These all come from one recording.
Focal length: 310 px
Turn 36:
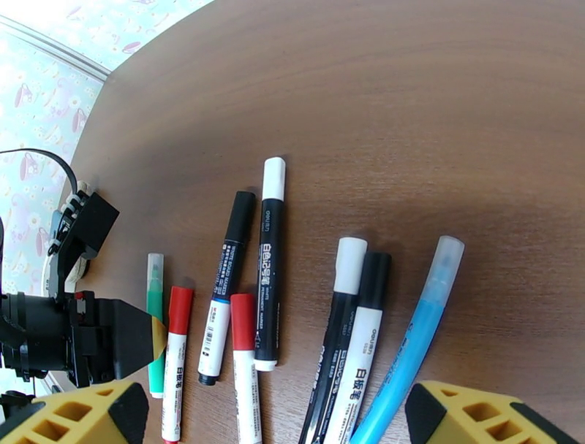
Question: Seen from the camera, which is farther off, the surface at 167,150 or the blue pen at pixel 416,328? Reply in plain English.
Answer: Of the surface at 167,150 and the blue pen at pixel 416,328, the one farther from the camera is the surface at 167,150.

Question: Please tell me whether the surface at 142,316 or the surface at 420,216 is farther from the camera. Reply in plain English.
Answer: For the surface at 142,316 versus the surface at 420,216, the deeper object is the surface at 142,316.

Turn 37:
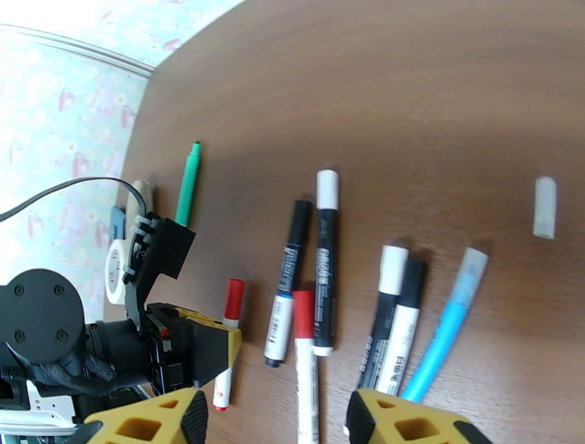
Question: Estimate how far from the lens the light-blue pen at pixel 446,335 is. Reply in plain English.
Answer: The scene depth at the light-blue pen at pixel 446,335 is 6.5 in.

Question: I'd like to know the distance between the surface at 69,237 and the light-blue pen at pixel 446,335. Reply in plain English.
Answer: The light-blue pen at pixel 446,335 lies at a distance from the surface at 69,237 of about 30.3 in.

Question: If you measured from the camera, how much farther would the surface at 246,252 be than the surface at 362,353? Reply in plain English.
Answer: Subtracting the depth of the surface at 362,353 from that of the surface at 246,252 gives 3.8 in.

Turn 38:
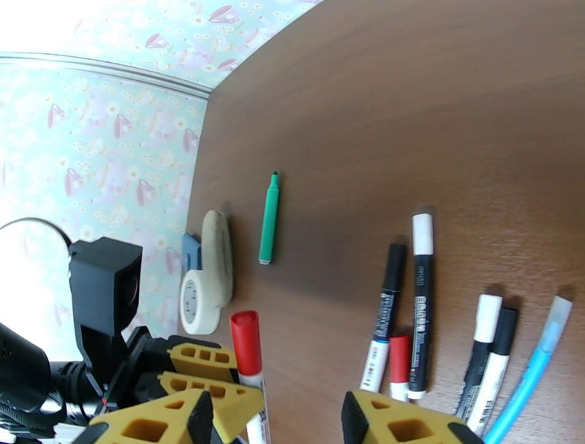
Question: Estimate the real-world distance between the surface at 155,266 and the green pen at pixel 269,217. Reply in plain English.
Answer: The 3D distance between the surface at 155,266 and the green pen at pixel 269,217 comes to 18.0 in.

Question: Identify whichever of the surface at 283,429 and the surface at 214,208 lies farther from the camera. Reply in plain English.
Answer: Of the two, the surface at 283,429 and the surface at 214,208, the farther is the surface at 214,208.

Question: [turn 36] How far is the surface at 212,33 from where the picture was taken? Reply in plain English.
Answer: The distance between the lens and the surface at 212,33 is 13.7 in.

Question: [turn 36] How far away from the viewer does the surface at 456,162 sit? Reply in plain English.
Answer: The surface at 456,162 appears at a camera distance of 6.3 in.

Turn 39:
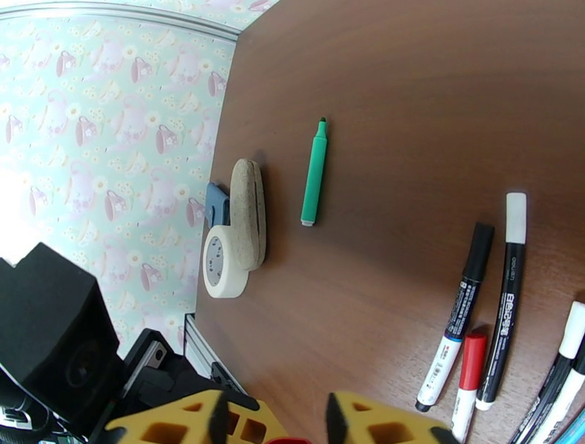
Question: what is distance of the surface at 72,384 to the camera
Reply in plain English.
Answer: The range from the camera to the surface at 72,384 is 2.7 in.

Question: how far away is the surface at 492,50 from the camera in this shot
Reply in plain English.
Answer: The image puts the surface at 492,50 at a depth of 6.1 in.

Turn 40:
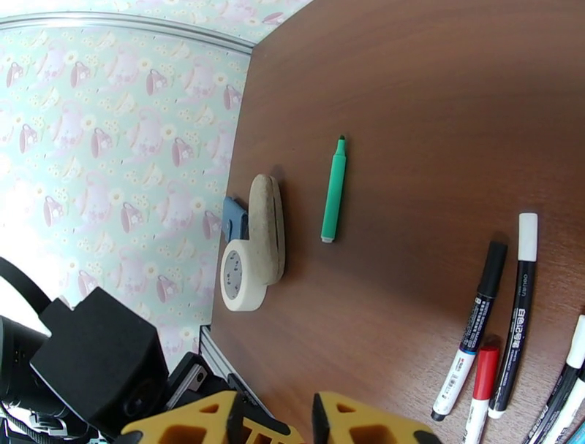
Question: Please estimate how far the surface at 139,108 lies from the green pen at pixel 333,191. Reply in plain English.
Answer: The distance separating the surface at 139,108 and the green pen at pixel 333,191 is roughly 20.5 in.

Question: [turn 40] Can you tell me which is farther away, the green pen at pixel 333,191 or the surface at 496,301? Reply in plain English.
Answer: Comparing how far the green pen at pixel 333,191 and the surface at 496,301 are from the camera, the farther is the green pen at pixel 333,191.

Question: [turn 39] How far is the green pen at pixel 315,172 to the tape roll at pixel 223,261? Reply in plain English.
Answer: The green pen at pixel 315,172 and the tape roll at pixel 223,261 sit about 8.8 in from each other.

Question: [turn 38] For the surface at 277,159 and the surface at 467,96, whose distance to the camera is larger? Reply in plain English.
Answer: Comparing the surface at 467,96 and the surface at 277,159, the more distant object is the surface at 277,159.

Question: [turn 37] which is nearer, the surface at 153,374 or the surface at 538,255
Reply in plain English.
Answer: In the depth comparison of the surface at 153,374 and the surface at 538,255, the closer one is the surface at 538,255.

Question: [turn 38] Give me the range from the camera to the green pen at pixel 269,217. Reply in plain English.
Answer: The green pen at pixel 269,217 appears at a camera distance of 15.5 in.

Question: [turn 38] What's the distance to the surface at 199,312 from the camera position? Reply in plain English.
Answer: The camera's distance to the surface at 199,312 comes out to 19.1 in.

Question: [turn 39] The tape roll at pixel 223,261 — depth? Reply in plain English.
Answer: The tape roll at pixel 223,261 is at a depth of 18.6 in.

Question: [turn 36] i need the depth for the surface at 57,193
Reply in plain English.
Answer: The distance between the lens and the surface at 57,193 is 22.7 in.

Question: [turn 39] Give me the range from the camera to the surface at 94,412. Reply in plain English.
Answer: The image puts the surface at 94,412 at a depth of 4.2 in.

